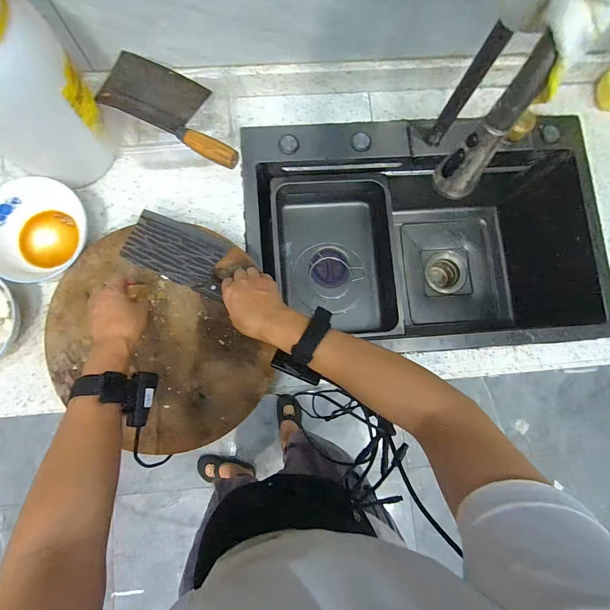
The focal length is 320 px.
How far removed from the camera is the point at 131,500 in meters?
1.181

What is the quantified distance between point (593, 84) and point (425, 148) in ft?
1.235

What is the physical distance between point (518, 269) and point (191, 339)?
0.795 meters

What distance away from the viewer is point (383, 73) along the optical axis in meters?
0.636

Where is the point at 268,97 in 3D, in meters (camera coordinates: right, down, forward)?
(-0.073, -0.401, 0.641)

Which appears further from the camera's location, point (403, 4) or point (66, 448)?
point (403, 4)

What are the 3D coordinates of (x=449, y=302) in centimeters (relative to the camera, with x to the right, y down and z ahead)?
(37.9, -0.1, 86.1)

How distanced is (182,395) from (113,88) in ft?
1.647

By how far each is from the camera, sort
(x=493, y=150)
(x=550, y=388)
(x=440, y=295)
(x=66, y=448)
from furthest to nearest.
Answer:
(x=550, y=388) > (x=440, y=295) > (x=493, y=150) > (x=66, y=448)

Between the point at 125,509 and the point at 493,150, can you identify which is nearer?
the point at 493,150

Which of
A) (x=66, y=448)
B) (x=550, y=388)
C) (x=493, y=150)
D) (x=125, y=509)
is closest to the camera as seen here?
(x=66, y=448)

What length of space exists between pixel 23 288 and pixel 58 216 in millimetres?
143

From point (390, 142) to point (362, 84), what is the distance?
0.414ft

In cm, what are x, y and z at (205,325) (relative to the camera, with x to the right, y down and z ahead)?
(-16.3, 3.5, 50.4)

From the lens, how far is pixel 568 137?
0.680m

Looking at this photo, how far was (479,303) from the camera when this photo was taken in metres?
0.852

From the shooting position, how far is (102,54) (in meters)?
0.550

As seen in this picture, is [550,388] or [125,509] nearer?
[125,509]

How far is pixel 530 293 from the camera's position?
2.608 feet

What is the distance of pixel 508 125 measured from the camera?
34.1cm

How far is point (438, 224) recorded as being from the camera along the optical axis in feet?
2.865

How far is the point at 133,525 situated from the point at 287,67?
1549 millimetres

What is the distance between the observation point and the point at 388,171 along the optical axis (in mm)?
682
